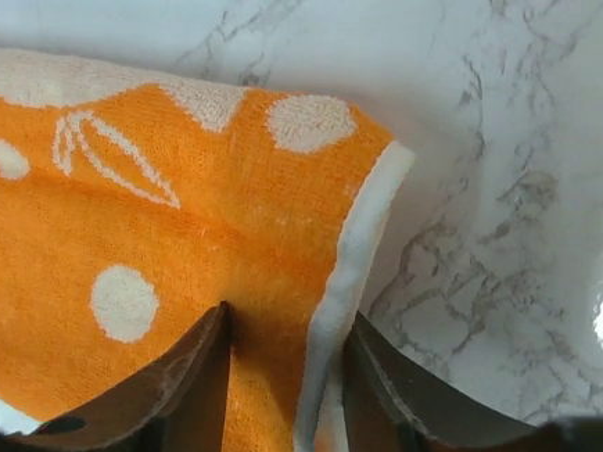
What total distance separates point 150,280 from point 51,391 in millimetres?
59

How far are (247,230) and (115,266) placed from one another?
0.054 metres

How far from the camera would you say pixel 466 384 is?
5.57 inches

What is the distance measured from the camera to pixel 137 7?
0.169m

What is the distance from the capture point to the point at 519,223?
0.430ft

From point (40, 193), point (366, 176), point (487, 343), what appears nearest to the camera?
point (366, 176)

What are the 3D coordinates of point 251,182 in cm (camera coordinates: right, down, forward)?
(-1.2, -1.0, 12.9)

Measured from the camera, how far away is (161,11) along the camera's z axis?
0.165 meters

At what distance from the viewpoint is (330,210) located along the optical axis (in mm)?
120

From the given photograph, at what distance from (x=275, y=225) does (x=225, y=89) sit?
3.9 cm

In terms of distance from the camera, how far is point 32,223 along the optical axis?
0.585 ft

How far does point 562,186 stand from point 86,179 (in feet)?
0.425

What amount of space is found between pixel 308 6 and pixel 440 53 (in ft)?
0.124

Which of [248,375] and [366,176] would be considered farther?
[248,375]

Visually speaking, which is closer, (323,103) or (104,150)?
(323,103)

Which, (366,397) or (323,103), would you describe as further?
(323,103)

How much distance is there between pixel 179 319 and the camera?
155 millimetres

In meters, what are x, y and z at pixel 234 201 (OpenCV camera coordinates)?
(-0.016, -0.006, 0.133)

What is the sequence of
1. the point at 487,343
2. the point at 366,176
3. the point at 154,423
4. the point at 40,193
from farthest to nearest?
the point at 40,193, the point at 487,343, the point at 366,176, the point at 154,423

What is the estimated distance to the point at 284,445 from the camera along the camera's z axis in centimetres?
13.9

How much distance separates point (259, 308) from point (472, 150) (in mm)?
66

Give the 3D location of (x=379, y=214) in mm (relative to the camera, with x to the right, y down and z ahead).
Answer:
(17, -2, 117)

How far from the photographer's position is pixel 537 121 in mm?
126
